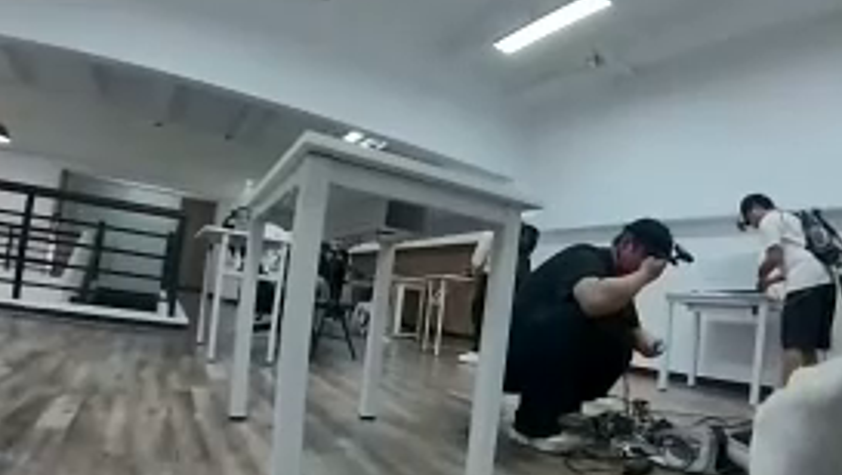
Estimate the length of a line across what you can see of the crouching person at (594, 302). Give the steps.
True size ~ 81.8 cm
Opposite edges: (514, 394), (663, 225)
Size in the image = sqrt((663 - 514)**2 + (394 - 225)**2) = 225 px
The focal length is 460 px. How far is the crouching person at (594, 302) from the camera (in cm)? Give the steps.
Distance from the camera = focal length * true size / size in the image = 460 * 81.8 / 225 = 167.2 cm
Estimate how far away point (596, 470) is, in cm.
136.9
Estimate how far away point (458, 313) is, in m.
6.277
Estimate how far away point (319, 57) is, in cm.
414.1
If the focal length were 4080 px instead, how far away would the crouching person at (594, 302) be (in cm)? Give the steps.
Distance from the camera = focal length * true size / size in the image = 4080 * 81.8 / 225 = 1483.3 cm
